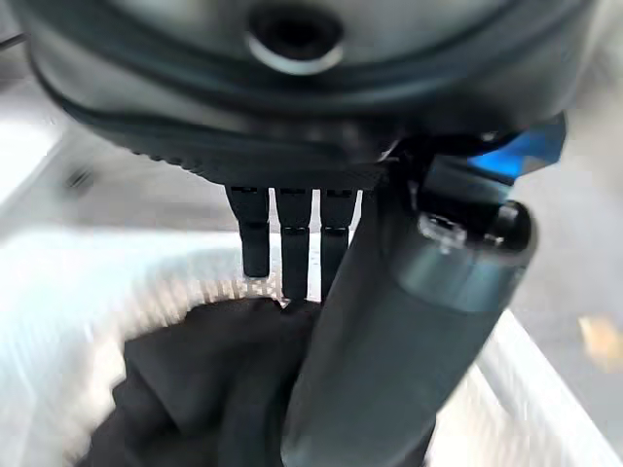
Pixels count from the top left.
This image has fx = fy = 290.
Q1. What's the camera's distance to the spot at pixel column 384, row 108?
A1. 4.9 cm

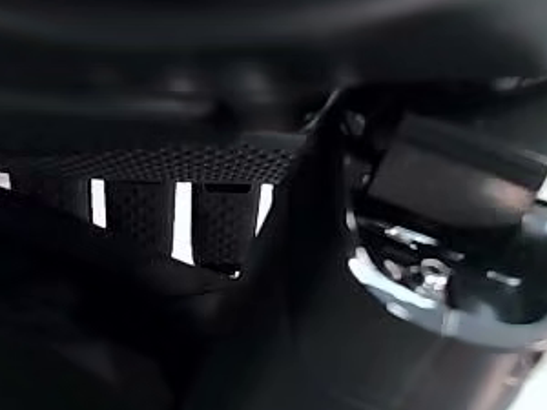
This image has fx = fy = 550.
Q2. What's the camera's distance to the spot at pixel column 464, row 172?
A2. 7.2 cm

